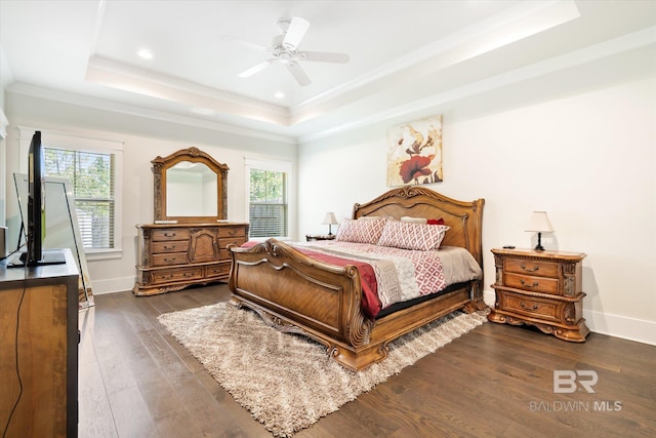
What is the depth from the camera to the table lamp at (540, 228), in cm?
313.3
